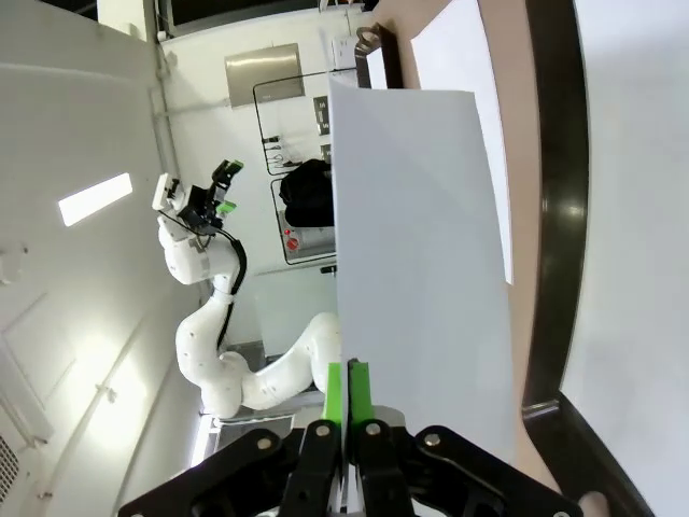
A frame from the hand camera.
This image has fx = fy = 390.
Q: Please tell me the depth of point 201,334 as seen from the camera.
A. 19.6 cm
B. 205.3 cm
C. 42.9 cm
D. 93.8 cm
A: D.
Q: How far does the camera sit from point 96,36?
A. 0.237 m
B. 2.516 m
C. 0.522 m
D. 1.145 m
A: B.
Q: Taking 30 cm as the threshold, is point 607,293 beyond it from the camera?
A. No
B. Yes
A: A.
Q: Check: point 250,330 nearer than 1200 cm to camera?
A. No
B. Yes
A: B.
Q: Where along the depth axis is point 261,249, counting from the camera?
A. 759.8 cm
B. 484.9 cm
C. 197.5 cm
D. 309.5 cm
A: B.
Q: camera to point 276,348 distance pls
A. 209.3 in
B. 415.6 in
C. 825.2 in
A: A.
